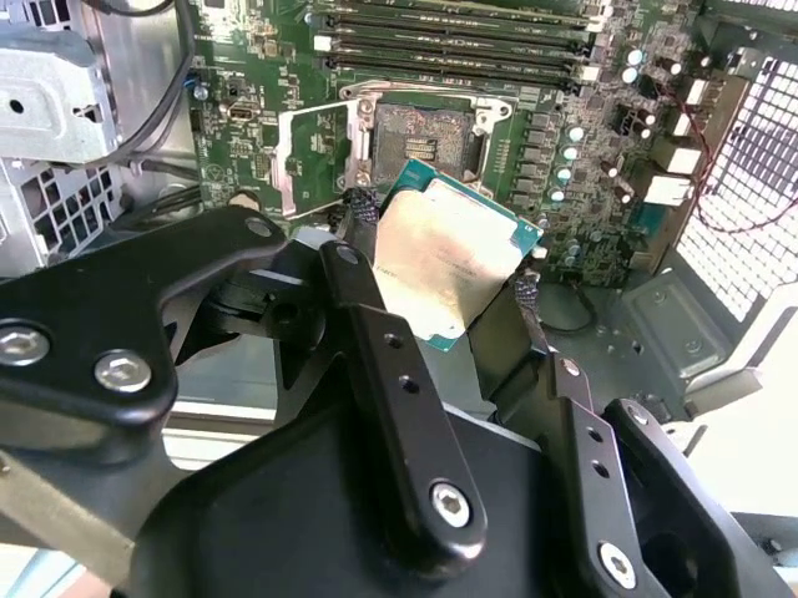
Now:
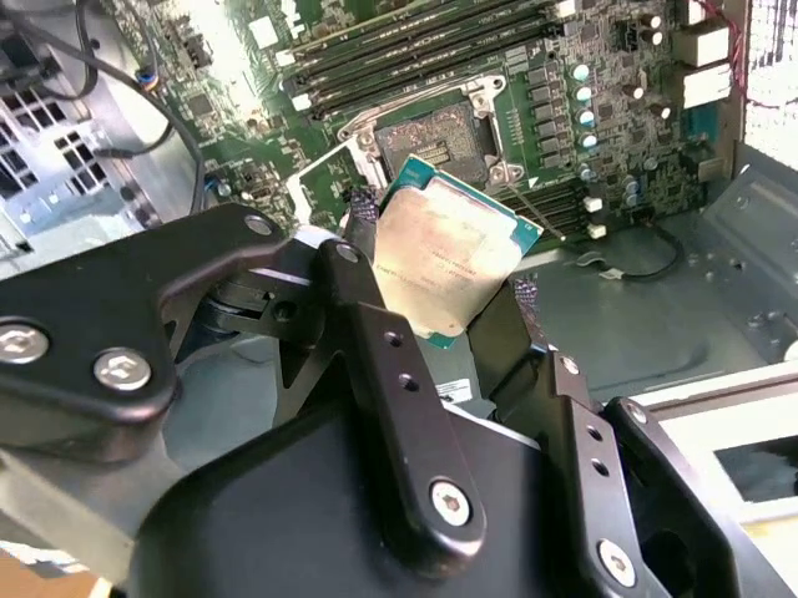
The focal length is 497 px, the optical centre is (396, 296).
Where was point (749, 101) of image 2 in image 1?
[693, 218]
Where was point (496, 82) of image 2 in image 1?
[503, 109]
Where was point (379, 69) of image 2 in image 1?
[407, 47]
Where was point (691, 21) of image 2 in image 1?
[675, 132]
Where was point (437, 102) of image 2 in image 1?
[444, 103]
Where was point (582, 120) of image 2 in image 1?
[559, 175]
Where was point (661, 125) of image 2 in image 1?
[617, 207]
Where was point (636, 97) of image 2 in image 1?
[609, 175]
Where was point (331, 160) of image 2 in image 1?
[323, 112]
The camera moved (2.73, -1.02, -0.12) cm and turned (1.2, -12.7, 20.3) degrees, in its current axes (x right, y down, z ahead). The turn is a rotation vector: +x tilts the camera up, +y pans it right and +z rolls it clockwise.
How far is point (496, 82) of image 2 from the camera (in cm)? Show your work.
In image 1: (503, 109)
Lens distortion: small
With the camera's turn undone = (503, 109) rotated by (-1.2, 12.7, -20.3) degrees = (546, 63)
Parallax in x = 546 - 496 = 50 px
Pixels from centre = 546 - 396 = 150 px
Depth = (focal length × move right - pixels from centre × move ahead) / parallax = (497 × 2.73 - 150 × (-0.12)) / 50 = (1356.81 - (-18)) / 50 = 1374.81 / 50 = 27.5 cm
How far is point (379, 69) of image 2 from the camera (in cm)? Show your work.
In image 1: (407, 47)
Lens distortion: small
With the camera's turn undone = (407, 47) rotated by (-1.2, 12.7, -20.3) degrees = (430, 50)
Parallax in x = 430 - 379 = 51 px
Pixels from centre = 430 - 396 = 34 px
Depth = (focal length × move right - pixels from centre × move ahead) / parallax = (497 × 2.73 - 34 × (-0.12)) / 51 = (1356.81 - (-4.08)) / 51 = 1360.89 / 51 = 26.7 cm
